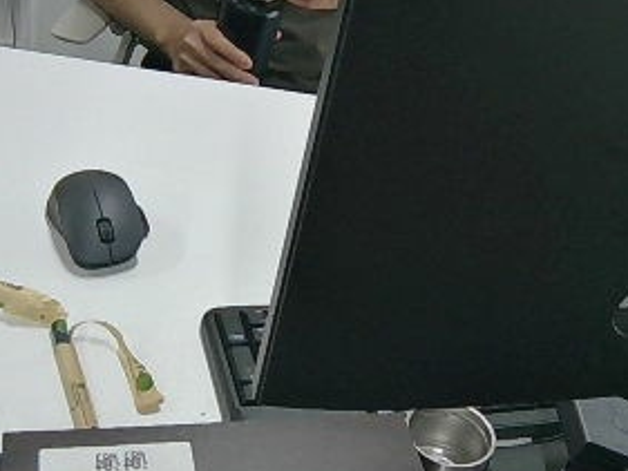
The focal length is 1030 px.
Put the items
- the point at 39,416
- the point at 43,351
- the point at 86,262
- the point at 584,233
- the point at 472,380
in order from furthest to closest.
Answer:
the point at 86,262, the point at 43,351, the point at 39,416, the point at 472,380, the point at 584,233

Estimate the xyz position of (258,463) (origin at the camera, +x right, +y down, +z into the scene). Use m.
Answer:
(-0.031, 0.125, 0.564)

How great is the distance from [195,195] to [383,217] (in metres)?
0.47

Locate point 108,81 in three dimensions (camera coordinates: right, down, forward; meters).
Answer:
(-0.199, -0.149, 1.017)

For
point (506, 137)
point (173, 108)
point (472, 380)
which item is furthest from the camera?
point (173, 108)

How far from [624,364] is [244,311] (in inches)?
11.69

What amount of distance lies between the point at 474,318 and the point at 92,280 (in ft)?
1.22

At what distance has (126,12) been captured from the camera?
1333 mm

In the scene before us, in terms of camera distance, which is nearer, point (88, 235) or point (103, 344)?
point (103, 344)

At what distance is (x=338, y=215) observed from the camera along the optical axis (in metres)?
0.43

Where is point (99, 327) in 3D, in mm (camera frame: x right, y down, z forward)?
(-150, 64, 729)

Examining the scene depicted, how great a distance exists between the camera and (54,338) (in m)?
0.71

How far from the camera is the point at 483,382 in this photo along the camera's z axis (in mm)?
521

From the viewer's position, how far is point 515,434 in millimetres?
697

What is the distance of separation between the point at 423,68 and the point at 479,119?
0.04 meters

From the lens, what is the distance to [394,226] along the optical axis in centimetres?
44.1

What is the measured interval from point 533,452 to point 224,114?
472 millimetres

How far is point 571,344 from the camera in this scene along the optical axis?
51.6 cm

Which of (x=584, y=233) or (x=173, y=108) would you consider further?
(x=173, y=108)

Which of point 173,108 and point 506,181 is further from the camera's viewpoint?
point 173,108

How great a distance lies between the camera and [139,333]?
731 millimetres

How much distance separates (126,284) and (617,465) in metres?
0.37

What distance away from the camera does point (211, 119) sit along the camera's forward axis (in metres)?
0.99
